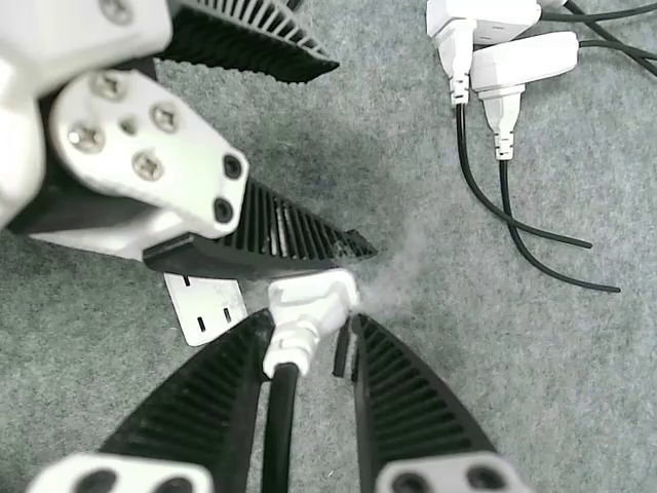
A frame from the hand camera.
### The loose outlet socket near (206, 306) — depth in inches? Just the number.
9.1

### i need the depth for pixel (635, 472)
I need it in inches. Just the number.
12.0

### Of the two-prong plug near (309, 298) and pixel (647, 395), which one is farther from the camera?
pixel (647, 395)

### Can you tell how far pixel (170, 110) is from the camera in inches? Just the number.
4.0

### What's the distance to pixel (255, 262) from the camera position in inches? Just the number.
5.0

